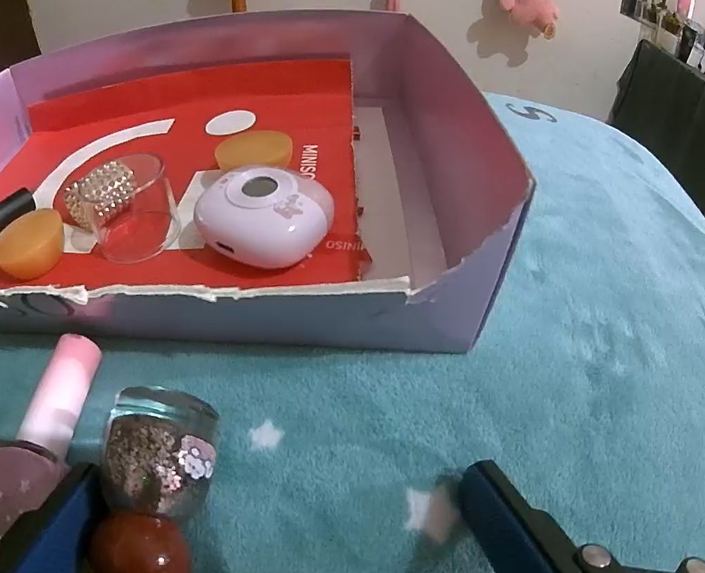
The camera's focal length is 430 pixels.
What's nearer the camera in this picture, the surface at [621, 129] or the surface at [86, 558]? the surface at [86, 558]
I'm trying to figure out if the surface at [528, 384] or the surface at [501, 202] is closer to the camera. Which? the surface at [501, 202]
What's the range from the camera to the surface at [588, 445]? 11.9 cm
